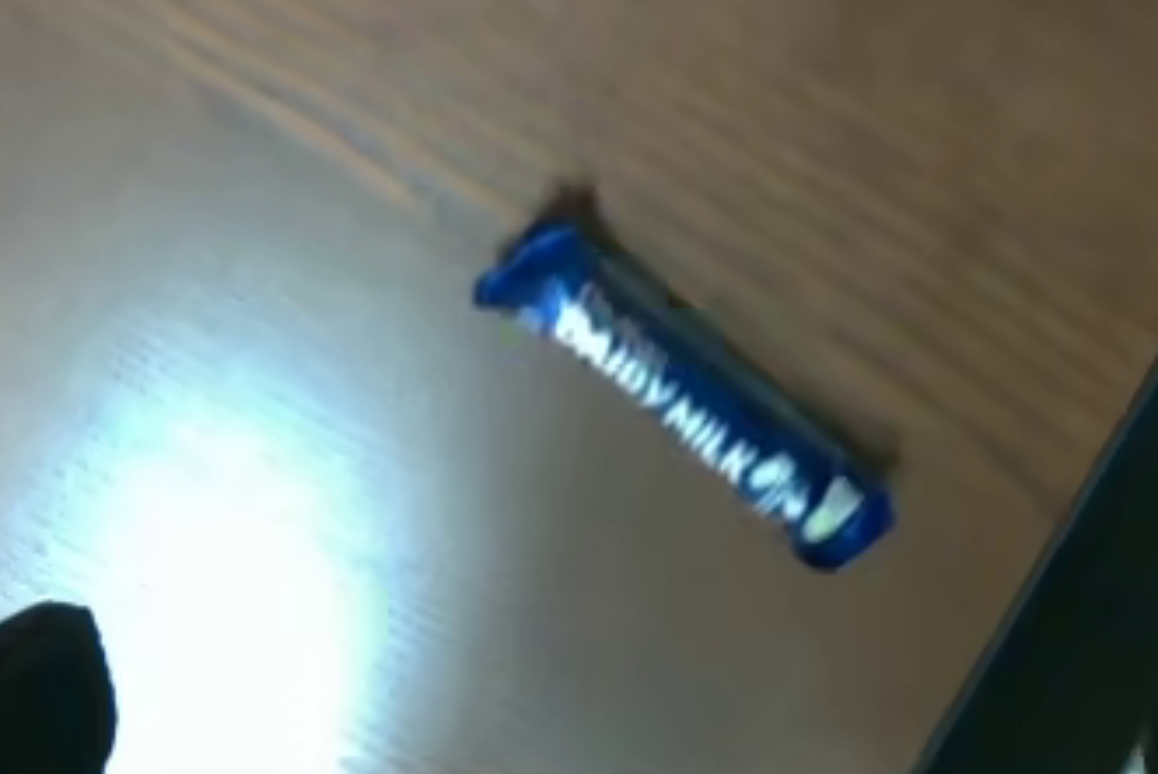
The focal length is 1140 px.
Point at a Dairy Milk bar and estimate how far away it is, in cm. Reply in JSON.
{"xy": [683, 379], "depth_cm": 33.6}
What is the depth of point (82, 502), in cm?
35.7
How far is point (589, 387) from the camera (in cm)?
36.1
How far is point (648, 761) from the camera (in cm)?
37.9
